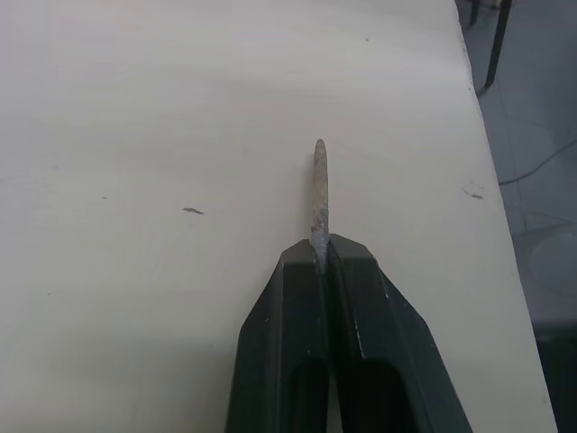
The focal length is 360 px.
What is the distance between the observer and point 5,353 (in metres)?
0.083

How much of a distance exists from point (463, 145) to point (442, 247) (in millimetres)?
54

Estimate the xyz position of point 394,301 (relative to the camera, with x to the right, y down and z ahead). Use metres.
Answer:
(0.021, 0.017, 0.069)

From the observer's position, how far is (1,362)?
0.269ft

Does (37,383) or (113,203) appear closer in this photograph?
(37,383)

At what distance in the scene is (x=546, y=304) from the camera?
0.264 metres

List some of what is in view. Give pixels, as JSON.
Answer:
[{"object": "lace", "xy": [318, 194]}]

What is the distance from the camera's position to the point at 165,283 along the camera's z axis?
0.316ft

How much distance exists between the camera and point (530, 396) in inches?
3.63

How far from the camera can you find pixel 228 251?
103 millimetres

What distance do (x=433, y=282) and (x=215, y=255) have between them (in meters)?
0.066

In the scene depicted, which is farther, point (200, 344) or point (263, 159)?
point (263, 159)

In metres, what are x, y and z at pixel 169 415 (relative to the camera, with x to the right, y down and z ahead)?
(-0.027, 0.045, 0.080)

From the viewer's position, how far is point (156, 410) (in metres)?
0.080

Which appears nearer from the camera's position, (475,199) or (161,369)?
(161,369)

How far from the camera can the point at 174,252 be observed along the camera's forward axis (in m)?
0.102

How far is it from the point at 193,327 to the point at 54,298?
3.7 cm
